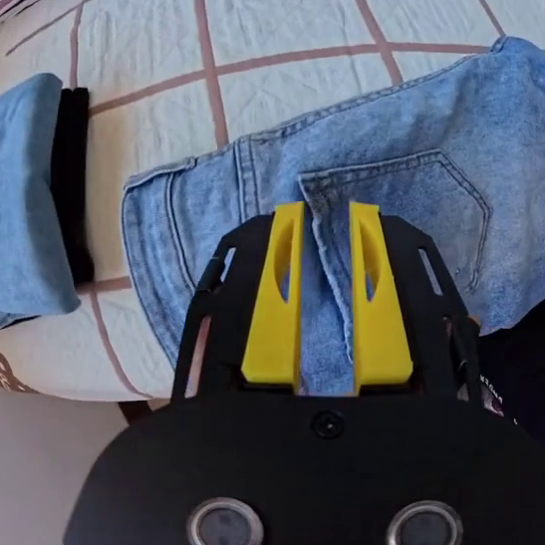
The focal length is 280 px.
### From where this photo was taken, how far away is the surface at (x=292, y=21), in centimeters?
Approximately 25.8 centimeters.

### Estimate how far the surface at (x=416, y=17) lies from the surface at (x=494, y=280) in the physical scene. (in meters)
Approximately 0.368 meters.

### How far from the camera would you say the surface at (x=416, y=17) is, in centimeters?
Approximately 23.1 centimeters.

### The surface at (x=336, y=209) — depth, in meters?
Approximately 0.252 meters.

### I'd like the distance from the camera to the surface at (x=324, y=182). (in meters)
Approximately 0.243 meters.

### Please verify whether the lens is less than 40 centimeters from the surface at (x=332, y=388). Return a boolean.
True

